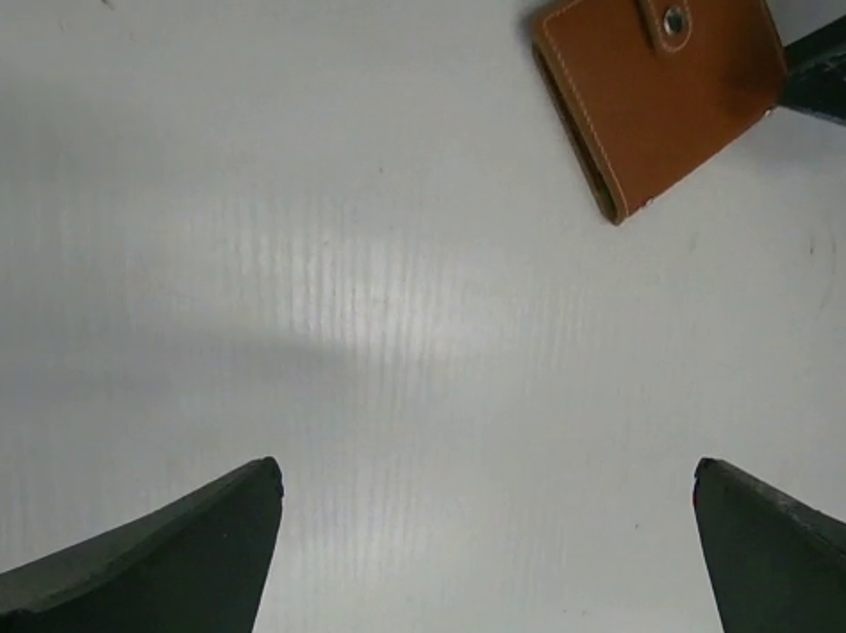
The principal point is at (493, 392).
What move, in inches along the camera axes (x right, y down, z forward), would bring the gripper's fingertips exactly to the metal snap?
(2.7, -6.1, 4.1)
In the camera frame (x right, y down, z forward), what are the coordinates of the brown wallet if the origin is placed at the point where the gripper's fingertips meet? Use inches.
(2.5, -5.5, 4.2)
